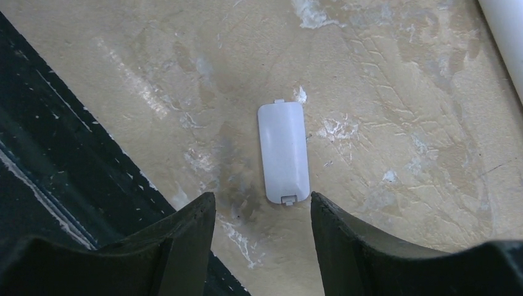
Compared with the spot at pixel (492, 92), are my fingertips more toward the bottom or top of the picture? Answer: bottom
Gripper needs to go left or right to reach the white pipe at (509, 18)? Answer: right
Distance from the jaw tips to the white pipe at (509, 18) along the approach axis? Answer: 2.4 in
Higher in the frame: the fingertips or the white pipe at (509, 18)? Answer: the white pipe at (509, 18)
